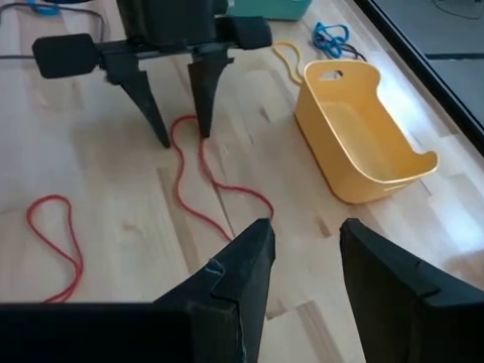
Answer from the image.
Tell the distance of the fingers tips to the yellow basket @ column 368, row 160.
27.7 centimeters.
